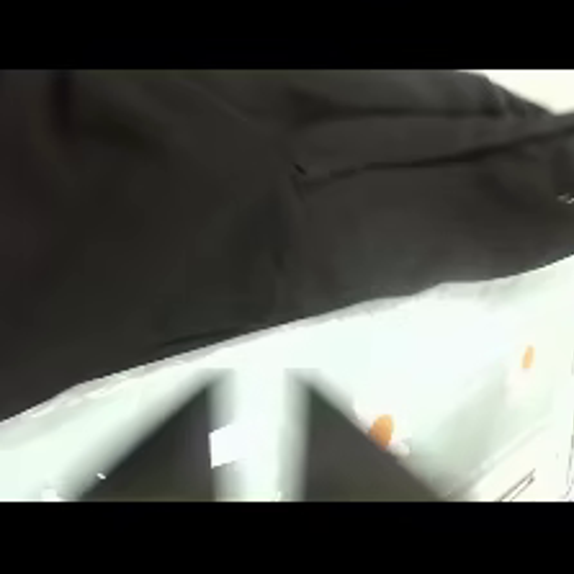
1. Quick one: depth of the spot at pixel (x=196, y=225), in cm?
About 32.8 centimeters.
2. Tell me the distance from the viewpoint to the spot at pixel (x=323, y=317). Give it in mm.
Around 429 millimeters.
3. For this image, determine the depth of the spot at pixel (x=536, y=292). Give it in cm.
Around 71.3 centimeters.
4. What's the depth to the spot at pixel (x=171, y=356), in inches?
Roughly 13.1 inches.
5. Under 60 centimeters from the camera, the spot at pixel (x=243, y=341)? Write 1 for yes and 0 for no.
1
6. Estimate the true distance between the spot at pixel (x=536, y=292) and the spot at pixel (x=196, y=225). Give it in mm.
Around 510 millimeters.
